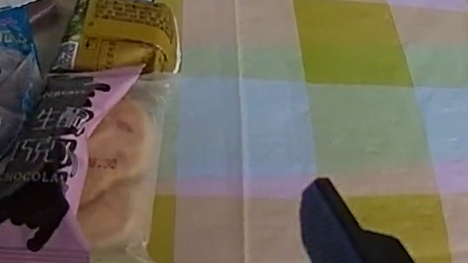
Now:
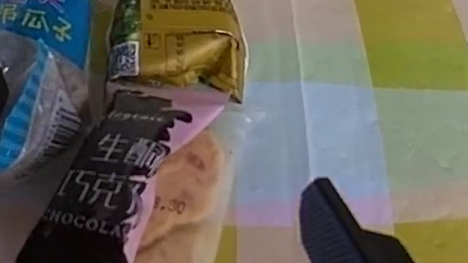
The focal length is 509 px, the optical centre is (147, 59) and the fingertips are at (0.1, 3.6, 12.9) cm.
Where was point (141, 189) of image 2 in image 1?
[73, 146]
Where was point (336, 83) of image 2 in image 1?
[271, 80]
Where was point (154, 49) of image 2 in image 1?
[90, 50]
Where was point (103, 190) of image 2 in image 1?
[42, 150]
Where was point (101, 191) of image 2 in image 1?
[41, 151]
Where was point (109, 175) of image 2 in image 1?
[46, 138]
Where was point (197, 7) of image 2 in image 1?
[133, 21]
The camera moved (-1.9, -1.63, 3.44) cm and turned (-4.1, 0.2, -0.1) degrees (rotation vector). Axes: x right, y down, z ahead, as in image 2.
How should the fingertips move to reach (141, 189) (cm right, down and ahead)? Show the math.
Same point in image 1: (73, 146)
Lens distortion: small
Corrected for the turn = (73, 146) rotated by (4.1, -0.2, 0.1) degrees = (72, 109)
Parallax in y = 109 - 189 = -80 px
Pixels from centre = 109 - 59 = 50 px
Depth = (focal length * move down - pixels from centre * move ahead) / parallax = (509 * (-1.63) - 50 * 3.44) / (-80) = (-829.67 - 172) / (-80) = -1001.67 / (-80) = 12.5 cm
Right of the camera = (x - centre x) * depth / focal length = (141 - 147) * 12.5 / 509 = -0.1 cm
Down from the camera = (y - centre y) * depth / focal length = (189 - 59) * 12.5 / 509 = 3.2 cm
From the fingertips = (right, down, depth) - fingertips = (-0.1, 3.2, 12.5) - (0.1, 3.6, 12.9) = (-0.2, -0.4, -0.4) cm
Between the fingers? yes
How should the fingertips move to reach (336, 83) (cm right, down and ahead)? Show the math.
Same point in image 1: (271, 80)
Lens distortion: too large to triangulate
Depth ~ 18.9 cm
Right of the camera ~ 7.4 cm
Down from the camera ~ 0.9 cm
From the fingertips = (right, down, depth) - fingertips = (7.4, 0.9, 18.9) - (0.1, 3.6, 12.9) = (7.3, -2.7, 6.0) cm
Between the fingers? no
